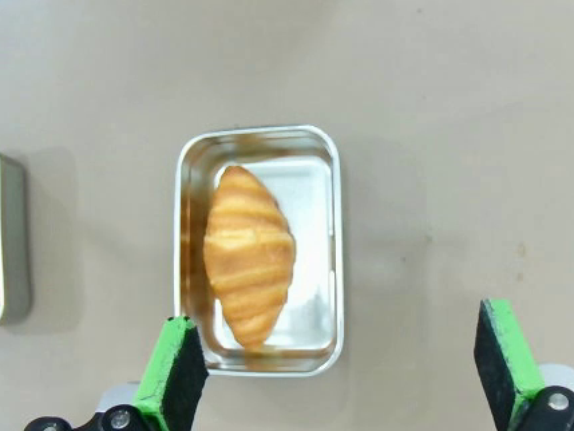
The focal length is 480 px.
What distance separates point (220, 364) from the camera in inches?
14.89

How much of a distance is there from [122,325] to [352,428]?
0.734ft

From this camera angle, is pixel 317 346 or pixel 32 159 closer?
pixel 317 346

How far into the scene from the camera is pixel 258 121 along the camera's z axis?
42.3cm

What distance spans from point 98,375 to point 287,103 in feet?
1.009

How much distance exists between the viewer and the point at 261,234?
365 millimetres

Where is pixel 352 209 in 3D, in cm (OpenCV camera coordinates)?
(5.3, -0.5, 39.7)

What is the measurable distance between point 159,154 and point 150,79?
0.256ft

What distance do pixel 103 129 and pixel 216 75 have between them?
12.5 cm

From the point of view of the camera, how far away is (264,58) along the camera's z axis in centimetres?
42.9

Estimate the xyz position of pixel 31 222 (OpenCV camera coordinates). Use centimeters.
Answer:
(-26.7, 0.8, 46.4)

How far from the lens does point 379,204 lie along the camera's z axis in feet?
1.288

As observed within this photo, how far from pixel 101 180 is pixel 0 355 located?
0.228 m

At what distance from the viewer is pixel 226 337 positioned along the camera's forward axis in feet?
1.300

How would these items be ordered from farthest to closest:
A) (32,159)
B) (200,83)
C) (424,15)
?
(32,159), (200,83), (424,15)

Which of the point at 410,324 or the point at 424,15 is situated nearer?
the point at 410,324

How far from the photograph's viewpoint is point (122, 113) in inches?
17.88

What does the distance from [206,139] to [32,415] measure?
0.347m

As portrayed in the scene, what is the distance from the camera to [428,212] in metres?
0.383

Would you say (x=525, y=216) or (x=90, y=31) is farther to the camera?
(x=90, y=31)

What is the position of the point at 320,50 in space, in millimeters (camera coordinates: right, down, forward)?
(28, -147, 419)

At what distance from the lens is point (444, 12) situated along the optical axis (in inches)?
15.71

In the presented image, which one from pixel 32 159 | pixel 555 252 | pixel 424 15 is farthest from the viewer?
pixel 32 159
